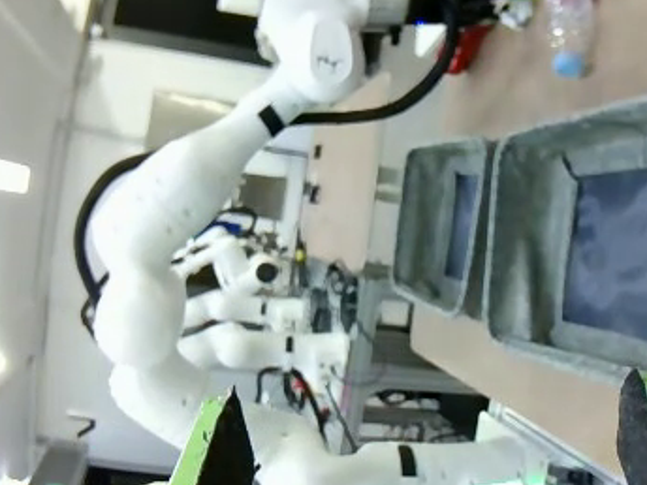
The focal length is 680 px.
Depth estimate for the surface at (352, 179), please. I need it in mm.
Estimated at 2292 millimeters.

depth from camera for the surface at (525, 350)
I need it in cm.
I'd say 61.8 centimeters.

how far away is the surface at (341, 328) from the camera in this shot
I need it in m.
Its depth is about 2.118 meters.

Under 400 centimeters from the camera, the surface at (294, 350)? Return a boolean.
true

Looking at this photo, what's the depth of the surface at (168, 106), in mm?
6146 millimeters, roughly.

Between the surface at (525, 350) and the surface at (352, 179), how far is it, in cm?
Roughly 170.5 centimeters in a straight line.

